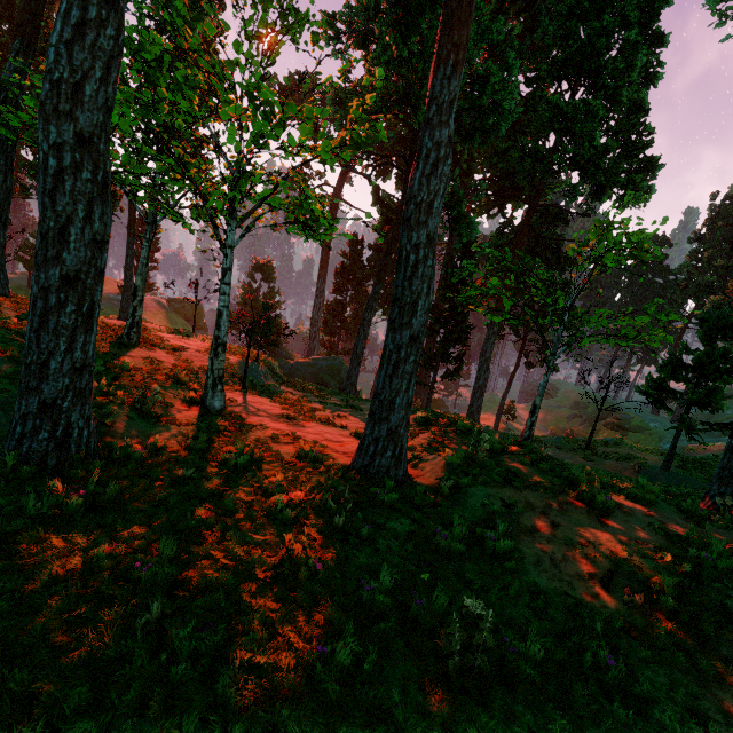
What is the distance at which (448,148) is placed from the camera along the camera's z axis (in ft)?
25.3

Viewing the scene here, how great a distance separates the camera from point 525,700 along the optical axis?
12.6 feet

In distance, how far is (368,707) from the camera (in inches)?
138

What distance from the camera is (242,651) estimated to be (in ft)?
12.4

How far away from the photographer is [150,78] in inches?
428

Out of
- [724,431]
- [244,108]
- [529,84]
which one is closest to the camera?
[244,108]

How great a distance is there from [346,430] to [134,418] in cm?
632

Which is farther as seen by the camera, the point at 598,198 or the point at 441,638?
the point at 598,198

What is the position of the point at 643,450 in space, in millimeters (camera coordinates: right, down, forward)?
(20931, 6370, 27734)

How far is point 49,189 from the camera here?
5543 millimetres

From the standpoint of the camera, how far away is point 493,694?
3.80 m

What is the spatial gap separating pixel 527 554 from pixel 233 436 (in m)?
7.00

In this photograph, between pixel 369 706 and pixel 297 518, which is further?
pixel 297 518

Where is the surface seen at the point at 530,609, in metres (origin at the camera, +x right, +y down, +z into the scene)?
(2.29, 3.40, 5.11)

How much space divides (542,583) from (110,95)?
10.3 m

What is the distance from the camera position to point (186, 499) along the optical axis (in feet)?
20.8

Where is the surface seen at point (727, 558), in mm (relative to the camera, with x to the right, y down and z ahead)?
(6120, 3249, 6207)

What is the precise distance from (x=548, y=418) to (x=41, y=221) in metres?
74.5

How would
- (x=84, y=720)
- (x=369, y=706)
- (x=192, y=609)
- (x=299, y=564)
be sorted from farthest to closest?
(x=299, y=564), (x=192, y=609), (x=369, y=706), (x=84, y=720)

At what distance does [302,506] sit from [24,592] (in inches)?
149

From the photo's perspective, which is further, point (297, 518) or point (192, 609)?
point (297, 518)

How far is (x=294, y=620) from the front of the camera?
4359 millimetres

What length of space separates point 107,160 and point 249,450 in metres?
5.96
